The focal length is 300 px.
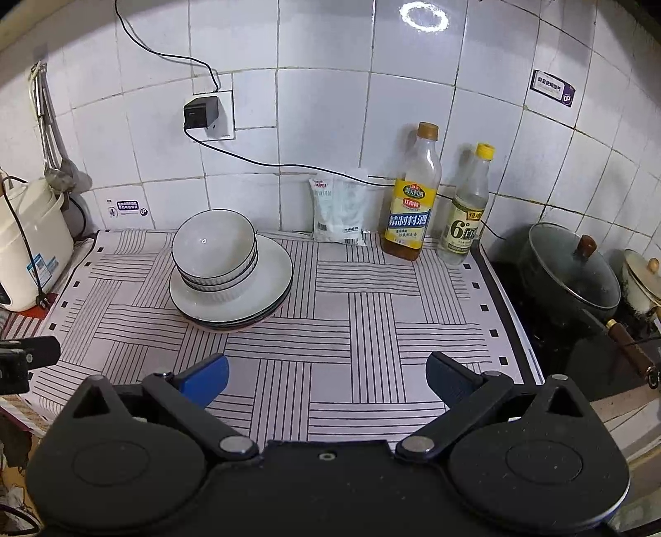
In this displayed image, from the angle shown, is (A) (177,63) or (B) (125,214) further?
(B) (125,214)

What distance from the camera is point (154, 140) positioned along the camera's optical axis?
0.489 m

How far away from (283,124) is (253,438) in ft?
1.636

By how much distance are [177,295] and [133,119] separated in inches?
14.52

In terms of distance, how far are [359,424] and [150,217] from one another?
0.614m

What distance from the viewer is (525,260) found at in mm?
525

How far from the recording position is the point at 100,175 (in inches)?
20.68

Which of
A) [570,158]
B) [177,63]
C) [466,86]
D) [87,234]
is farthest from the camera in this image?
[87,234]

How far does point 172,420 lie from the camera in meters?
0.067

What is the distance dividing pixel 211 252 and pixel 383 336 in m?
0.288

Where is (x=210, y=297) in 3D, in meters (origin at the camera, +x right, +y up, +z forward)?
(-0.162, -0.019, 0.411)

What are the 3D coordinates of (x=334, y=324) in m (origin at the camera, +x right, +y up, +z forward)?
(0.014, -0.063, 0.479)

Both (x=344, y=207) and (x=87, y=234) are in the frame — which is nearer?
(x=344, y=207)

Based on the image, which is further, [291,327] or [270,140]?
[270,140]

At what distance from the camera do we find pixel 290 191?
1.936 feet

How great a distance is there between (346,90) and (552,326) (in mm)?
582

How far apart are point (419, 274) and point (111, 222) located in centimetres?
72.3

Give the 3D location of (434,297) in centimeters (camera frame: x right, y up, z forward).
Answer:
(19.6, -2.4, 53.0)

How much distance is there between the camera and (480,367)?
1.399 ft

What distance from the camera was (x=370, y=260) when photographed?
1.940ft

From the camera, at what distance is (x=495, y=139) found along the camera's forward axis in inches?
19.21

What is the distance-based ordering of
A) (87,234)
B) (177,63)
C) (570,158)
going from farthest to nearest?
(87,234), (570,158), (177,63)

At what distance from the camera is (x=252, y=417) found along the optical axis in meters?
0.364
